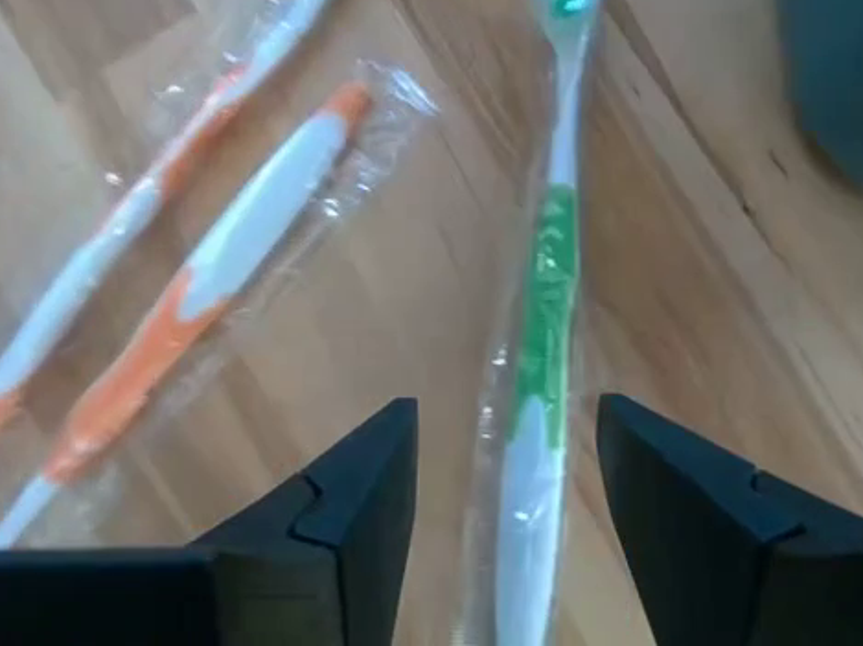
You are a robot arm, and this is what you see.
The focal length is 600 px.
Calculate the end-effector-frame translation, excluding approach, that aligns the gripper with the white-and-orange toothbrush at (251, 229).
Move 6.1 cm to the left and 2.5 cm up to align with the white-and-orange toothbrush at (251, 229).

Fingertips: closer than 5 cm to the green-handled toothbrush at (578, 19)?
no

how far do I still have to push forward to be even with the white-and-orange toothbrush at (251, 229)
Something like 4.4 cm.

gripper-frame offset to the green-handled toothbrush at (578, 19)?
The hand-frame displacement from the fingertips to the green-handled toothbrush at (578, 19) is 1.8 cm to the right, 7.2 cm up and 6.4 cm forward.

